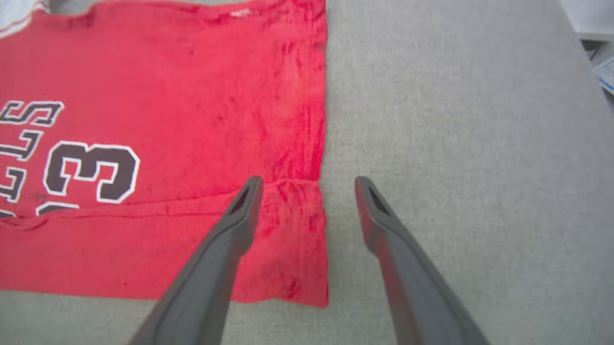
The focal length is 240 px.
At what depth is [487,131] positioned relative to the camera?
0.600ft

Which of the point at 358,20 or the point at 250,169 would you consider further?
the point at 358,20

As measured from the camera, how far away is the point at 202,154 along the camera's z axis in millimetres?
179

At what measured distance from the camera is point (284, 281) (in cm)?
15.8

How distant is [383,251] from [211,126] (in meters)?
0.159

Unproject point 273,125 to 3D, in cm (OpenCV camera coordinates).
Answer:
(-2.5, -3.5, 18.4)

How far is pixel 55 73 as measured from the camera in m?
0.205

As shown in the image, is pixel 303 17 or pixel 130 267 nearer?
pixel 130 267

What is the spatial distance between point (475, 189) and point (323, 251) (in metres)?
0.122

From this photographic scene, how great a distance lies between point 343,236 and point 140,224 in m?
0.150

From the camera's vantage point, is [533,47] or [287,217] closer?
[287,217]

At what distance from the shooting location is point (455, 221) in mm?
168

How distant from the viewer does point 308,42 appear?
206mm

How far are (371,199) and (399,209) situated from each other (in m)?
0.090

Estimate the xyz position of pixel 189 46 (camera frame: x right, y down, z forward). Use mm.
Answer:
(-104, -111, 208)

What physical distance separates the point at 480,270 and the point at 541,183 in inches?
3.28

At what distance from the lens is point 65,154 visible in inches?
7.20

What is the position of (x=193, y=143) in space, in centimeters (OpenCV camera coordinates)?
(-8.7, -2.0, 18.2)

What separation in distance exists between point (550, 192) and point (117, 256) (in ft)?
1.077

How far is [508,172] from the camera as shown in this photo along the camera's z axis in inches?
6.86

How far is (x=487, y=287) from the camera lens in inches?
6.21
